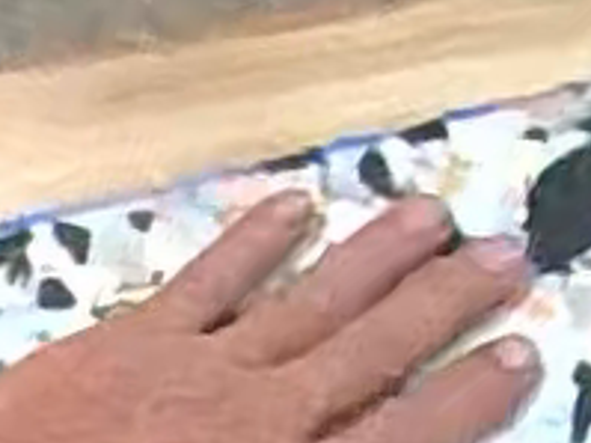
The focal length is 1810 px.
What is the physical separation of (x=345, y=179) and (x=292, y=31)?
0.172 feet

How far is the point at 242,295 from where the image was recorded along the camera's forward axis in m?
0.469

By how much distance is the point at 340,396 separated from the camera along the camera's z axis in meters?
0.449

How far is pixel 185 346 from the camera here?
0.455 metres

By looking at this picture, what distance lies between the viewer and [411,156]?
1.642ft

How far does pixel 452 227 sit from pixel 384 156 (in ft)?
0.092

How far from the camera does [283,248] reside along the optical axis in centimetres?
48.0

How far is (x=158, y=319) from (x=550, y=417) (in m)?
0.104

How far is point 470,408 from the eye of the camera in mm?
461

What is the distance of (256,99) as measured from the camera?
0.511m

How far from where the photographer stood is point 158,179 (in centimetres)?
49.6

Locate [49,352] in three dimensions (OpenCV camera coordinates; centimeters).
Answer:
(-6.2, 3.3, 45.6)

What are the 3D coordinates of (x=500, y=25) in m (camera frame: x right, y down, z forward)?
(0.058, -0.056, 0.523)

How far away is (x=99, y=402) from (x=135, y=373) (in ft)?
0.044

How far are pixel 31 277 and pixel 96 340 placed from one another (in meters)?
0.033

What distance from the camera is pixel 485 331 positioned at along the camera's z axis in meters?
0.471

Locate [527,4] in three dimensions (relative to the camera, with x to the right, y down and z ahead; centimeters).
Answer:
(6.6, -6.2, 52.6)

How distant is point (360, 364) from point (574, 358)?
59mm
